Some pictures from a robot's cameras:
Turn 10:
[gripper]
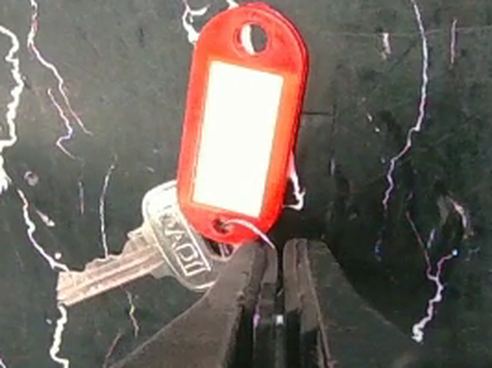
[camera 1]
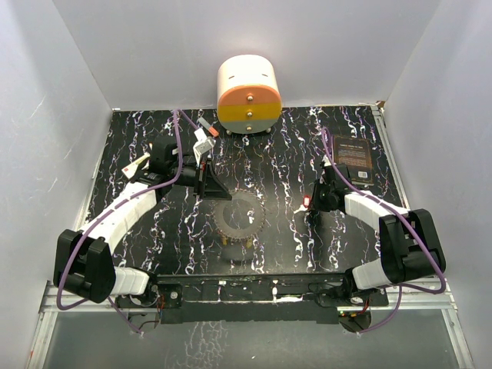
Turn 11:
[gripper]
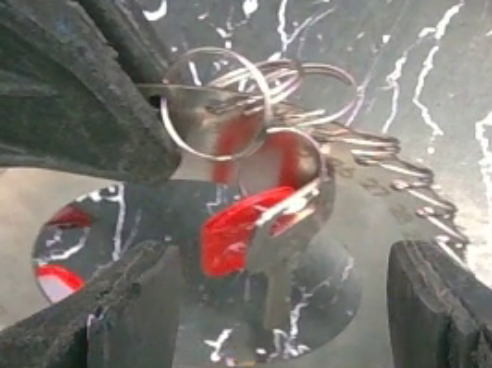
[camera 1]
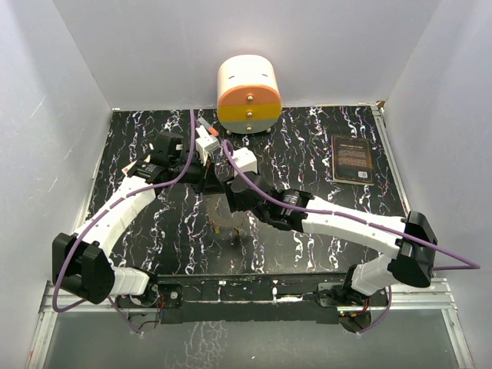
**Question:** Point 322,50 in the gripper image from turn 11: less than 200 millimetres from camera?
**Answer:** No.

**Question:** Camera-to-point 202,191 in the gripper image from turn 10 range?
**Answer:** Maybe 149 millimetres.

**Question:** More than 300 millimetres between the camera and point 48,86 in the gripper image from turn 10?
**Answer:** No.

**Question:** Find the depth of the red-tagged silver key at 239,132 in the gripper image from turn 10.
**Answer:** I'd estimate 142 millimetres.

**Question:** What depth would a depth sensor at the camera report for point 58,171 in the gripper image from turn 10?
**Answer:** 165 millimetres or so.

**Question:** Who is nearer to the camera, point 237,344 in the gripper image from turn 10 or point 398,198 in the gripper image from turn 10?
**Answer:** I'd say point 237,344 in the gripper image from turn 10.

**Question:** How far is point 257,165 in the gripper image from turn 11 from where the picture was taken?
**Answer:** 151 millimetres or so.

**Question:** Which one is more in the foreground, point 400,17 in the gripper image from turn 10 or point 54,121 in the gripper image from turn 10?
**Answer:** Point 400,17 in the gripper image from turn 10 sits closer.

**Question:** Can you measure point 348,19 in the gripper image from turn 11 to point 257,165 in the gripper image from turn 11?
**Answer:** Looks like 221 millimetres.

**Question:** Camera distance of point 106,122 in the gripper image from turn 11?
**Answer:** Depth: 138 millimetres.

